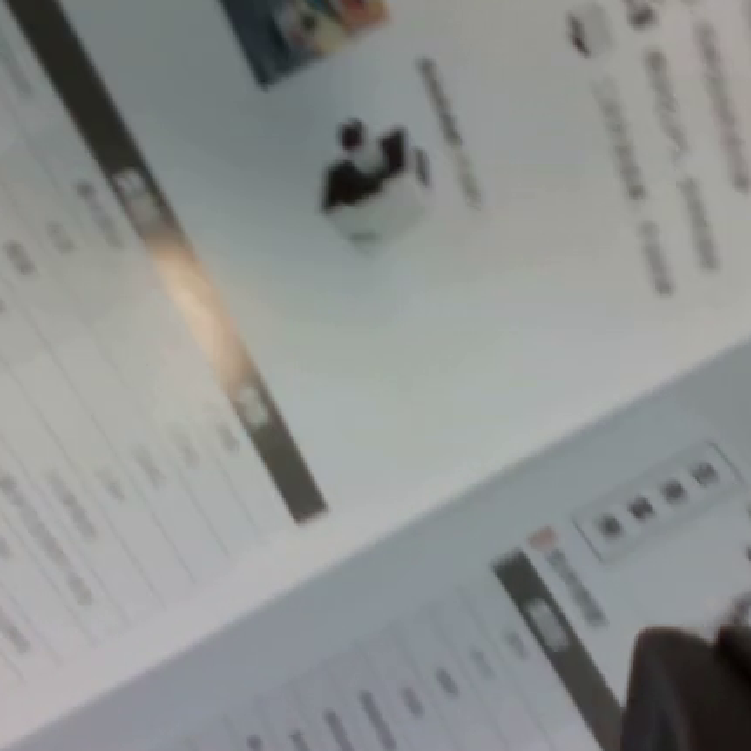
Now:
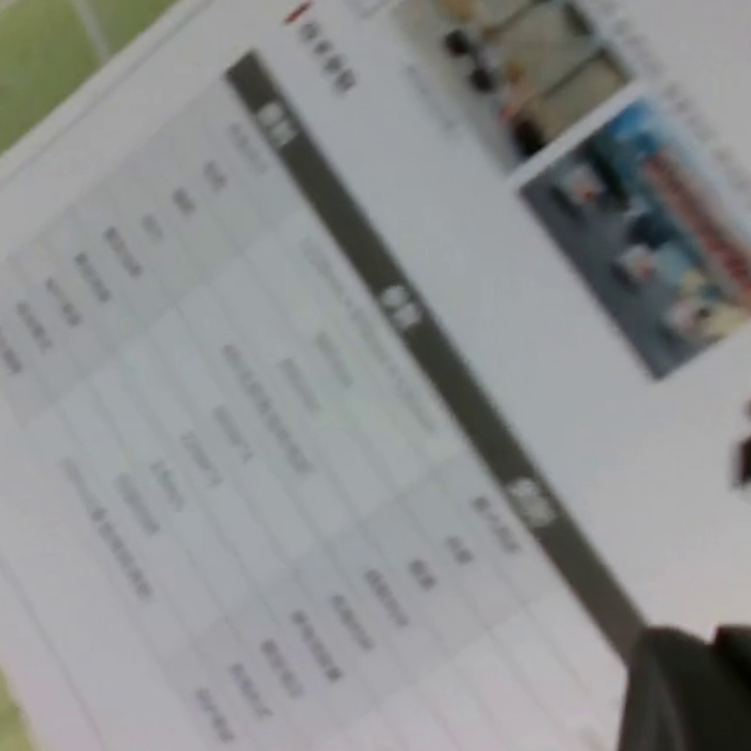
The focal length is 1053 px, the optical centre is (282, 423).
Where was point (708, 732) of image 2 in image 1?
on the gripper
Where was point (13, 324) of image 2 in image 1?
out of view
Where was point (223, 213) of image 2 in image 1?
out of view
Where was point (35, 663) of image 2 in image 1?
out of view
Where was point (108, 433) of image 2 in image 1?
out of view
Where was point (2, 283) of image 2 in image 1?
out of view
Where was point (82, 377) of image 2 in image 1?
out of view
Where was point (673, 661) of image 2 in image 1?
on the gripper
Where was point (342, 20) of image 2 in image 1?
out of view
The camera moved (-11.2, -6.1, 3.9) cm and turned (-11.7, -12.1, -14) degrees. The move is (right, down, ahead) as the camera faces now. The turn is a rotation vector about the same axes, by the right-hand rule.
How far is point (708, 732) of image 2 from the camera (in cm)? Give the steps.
Match in image 1: it moves with the camera, so can't triangulate
Estimated depth ≈ 9.2 cm
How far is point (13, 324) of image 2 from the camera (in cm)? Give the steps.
Match in image 1: out of view, so can't triangulate
Estimated depth ≈ 25.5 cm
